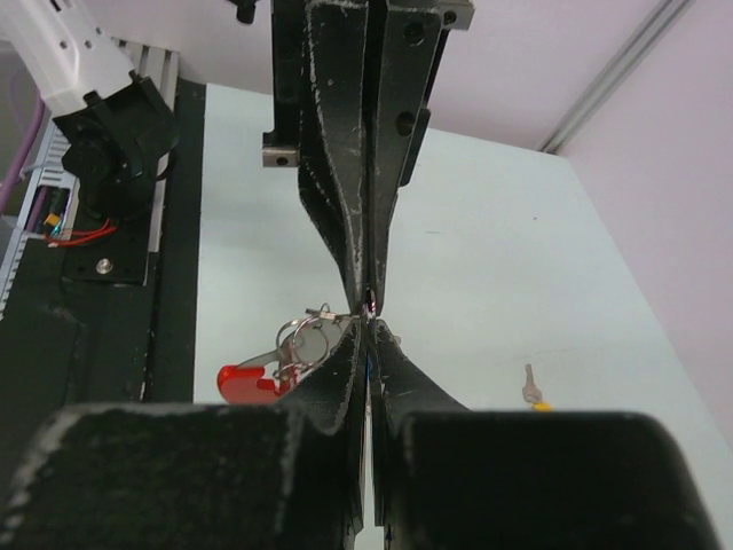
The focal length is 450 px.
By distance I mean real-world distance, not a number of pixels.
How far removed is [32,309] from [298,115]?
13.36 inches

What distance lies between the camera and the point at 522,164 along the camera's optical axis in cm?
82.4

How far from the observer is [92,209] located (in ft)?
1.46

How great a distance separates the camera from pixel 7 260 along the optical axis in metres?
0.41

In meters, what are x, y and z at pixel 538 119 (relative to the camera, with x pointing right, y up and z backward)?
(0.327, 0.308, -0.870)

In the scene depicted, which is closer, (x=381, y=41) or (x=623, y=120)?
(x=381, y=41)

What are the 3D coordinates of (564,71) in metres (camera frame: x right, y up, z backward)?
(0.341, 0.364, -0.786)

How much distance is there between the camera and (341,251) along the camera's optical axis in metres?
0.20

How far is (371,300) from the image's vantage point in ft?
0.64

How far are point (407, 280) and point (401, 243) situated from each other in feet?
0.20

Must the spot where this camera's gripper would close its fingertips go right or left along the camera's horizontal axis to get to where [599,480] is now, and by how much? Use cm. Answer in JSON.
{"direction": "right", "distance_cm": 1.7}

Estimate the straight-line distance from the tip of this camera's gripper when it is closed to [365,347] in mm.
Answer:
34

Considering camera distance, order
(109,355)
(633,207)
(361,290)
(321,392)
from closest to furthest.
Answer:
1. (321,392)
2. (361,290)
3. (109,355)
4. (633,207)

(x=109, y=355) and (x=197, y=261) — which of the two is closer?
(x=109, y=355)

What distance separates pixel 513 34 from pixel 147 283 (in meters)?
0.66

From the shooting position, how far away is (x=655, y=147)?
28.53 inches

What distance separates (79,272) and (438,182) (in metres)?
0.50

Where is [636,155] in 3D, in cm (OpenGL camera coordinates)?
(45.1, 20.8, -75.6)

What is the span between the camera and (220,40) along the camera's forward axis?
0.65m

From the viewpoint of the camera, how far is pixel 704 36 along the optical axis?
0.66 meters

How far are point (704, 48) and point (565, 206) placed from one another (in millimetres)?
295

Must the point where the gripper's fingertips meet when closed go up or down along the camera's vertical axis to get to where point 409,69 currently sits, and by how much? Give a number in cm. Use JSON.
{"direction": "up", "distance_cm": 9.6}

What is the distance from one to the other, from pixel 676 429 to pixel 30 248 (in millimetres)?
788

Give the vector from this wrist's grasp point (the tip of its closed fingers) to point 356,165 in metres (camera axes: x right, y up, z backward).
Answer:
(-0.005, 0.062, -0.031)

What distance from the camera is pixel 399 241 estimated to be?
603 millimetres

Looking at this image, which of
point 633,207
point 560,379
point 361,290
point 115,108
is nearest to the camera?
point 361,290

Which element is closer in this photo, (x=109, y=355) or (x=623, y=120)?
(x=109, y=355)
